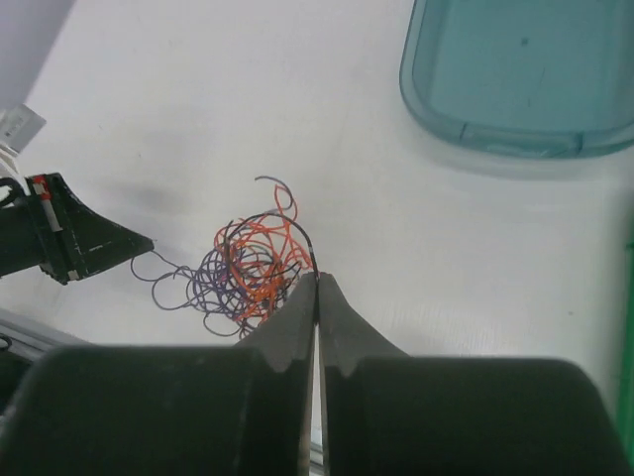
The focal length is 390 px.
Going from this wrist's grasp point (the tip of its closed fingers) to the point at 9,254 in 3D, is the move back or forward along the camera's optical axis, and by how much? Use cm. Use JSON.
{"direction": "forward", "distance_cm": 16.8}

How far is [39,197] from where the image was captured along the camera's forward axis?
32.4cm

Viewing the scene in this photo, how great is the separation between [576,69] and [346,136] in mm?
285

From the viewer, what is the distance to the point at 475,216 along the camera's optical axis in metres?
0.444

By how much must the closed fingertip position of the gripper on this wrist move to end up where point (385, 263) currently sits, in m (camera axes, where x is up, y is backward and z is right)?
(-0.010, -0.300, 0.077)

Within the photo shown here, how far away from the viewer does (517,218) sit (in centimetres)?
43.2

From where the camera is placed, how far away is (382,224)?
0.466m

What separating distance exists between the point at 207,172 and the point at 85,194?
20.7 cm

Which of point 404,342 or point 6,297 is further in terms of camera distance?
point 6,297

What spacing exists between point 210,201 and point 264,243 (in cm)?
10.7

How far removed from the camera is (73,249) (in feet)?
1.146

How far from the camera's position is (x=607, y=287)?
1.277 ft

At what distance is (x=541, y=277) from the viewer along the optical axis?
406 millimetres

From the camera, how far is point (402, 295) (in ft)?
1.422

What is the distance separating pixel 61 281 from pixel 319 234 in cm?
27.2

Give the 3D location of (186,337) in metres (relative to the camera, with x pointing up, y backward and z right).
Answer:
(-0.122, -0.478, -0.166)

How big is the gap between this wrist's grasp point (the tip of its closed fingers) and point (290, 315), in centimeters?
4.8

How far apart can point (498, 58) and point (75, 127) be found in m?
0.660

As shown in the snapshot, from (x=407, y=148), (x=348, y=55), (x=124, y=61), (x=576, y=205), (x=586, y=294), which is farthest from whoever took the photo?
(x=124, y=61)

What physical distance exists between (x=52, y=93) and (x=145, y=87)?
0.651ft

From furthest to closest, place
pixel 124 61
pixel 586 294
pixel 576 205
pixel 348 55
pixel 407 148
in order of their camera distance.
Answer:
pixel 124 61 → pixel 348 55 → pixel 407 148 → pixel 576 205 → pixel 586 294

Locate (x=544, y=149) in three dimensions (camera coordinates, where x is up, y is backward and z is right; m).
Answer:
(0.084, -0.364, 0.211)

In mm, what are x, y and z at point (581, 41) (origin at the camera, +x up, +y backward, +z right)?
(241, -473, 320)

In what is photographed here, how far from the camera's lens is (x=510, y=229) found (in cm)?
43.0

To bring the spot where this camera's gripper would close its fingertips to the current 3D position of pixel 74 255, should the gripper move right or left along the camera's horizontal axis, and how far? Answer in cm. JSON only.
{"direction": "left", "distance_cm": 22.3}

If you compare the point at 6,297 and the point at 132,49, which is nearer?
the point at 6,297
